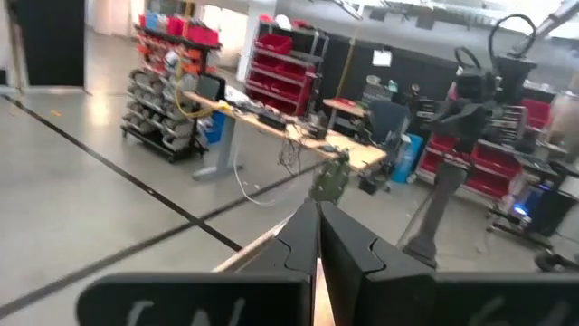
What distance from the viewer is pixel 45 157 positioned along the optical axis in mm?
2759

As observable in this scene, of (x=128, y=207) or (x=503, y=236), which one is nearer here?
(x=128, y=207)

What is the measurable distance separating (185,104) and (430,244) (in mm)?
3003

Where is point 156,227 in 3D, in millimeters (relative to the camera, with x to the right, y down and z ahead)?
(-1052, 478, 2257)

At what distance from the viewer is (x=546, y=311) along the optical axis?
0.035 meters

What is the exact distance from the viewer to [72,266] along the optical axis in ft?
5.656

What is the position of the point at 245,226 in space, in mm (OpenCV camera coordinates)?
(-411, 540, 2604)

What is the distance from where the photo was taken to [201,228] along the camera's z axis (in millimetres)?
2407

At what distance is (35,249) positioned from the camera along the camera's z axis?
1761 millimetres

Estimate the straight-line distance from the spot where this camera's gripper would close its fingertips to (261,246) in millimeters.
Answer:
768

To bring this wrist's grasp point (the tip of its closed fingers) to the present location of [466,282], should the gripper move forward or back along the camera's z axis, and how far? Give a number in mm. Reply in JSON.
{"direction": "back", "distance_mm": 75}

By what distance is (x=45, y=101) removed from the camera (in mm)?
4089

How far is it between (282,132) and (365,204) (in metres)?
1.728

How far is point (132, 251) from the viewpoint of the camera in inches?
77.57

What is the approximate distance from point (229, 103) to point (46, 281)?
6.395ft

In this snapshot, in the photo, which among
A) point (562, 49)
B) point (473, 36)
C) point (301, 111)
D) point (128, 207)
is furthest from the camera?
point (301, 111)

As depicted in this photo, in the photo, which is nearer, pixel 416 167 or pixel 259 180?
pixel 259 180

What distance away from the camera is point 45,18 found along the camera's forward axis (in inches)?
163.54

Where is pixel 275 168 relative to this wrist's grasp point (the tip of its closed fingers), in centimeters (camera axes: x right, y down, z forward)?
(-23.7, 2.1, 393.7)

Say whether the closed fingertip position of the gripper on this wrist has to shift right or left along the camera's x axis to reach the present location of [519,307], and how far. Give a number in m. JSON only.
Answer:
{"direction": "right", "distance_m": 0.017}

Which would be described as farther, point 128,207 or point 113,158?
point 113,158

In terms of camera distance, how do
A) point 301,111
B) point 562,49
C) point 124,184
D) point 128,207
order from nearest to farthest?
point 128,207
point 124,184
point 562,49
point 301,111

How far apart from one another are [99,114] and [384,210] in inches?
163.94

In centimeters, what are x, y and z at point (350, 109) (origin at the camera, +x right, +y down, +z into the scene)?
(101.6, -98.4, 507.8)

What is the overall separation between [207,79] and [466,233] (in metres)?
3.546

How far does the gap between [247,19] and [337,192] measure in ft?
20.729

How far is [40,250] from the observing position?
1.762m
